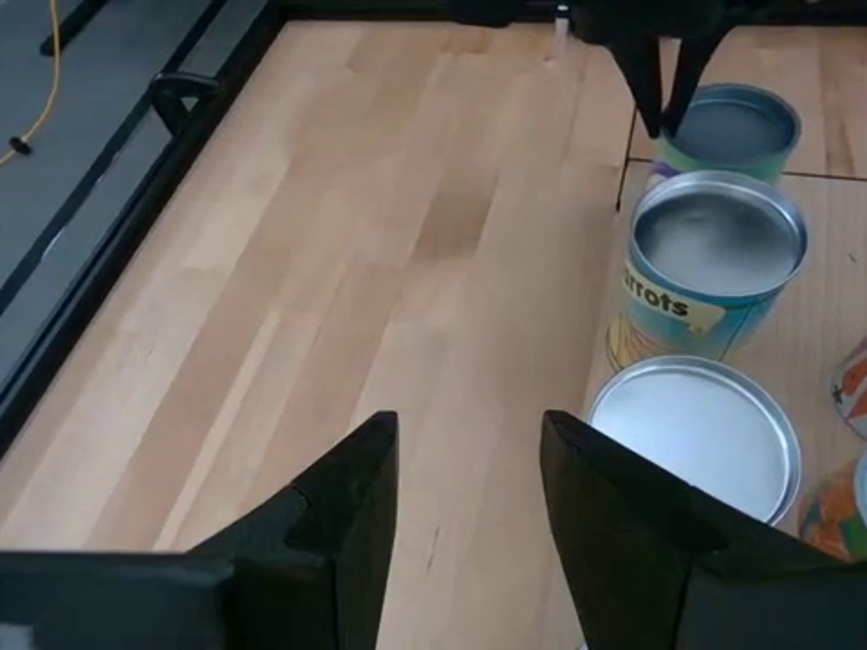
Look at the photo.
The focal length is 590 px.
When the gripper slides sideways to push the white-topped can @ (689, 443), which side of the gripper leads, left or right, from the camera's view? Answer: Right.
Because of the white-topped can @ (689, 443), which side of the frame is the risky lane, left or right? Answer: Right.
